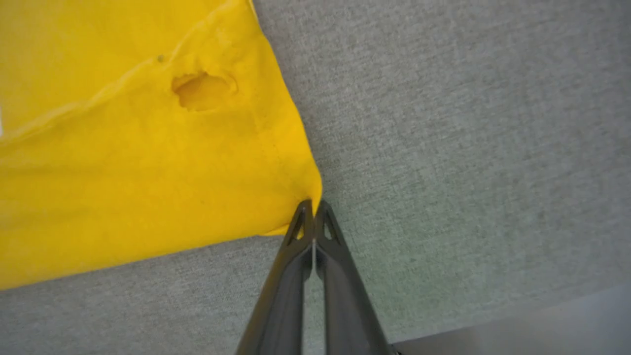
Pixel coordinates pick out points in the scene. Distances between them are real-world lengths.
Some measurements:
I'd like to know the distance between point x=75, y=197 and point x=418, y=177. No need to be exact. about 0.15 metres
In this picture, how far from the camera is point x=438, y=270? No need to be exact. about 0.10 metres
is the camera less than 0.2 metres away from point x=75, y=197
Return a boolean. true
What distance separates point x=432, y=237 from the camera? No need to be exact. about 0.10 metres
